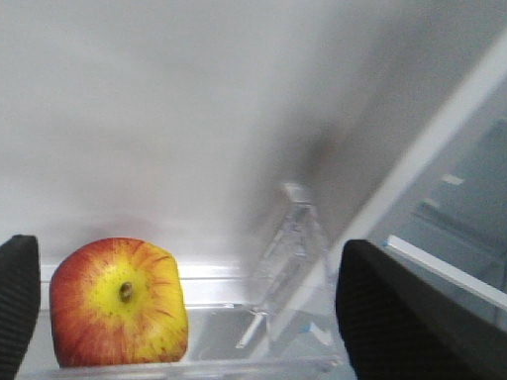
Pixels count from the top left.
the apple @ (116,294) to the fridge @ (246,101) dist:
0.105 m.
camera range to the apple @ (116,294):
0.218 m.
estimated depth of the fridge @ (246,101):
0.222 m.
